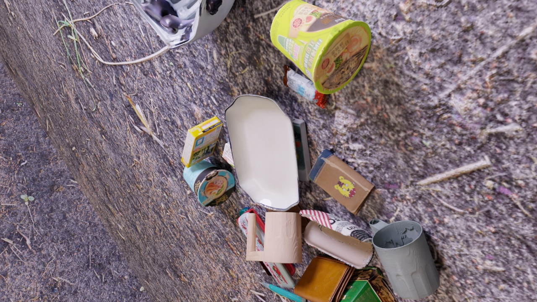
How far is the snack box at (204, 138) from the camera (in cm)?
97.4
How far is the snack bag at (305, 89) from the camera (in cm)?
67.8
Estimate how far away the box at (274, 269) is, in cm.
93.3
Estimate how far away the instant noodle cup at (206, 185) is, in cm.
103.7
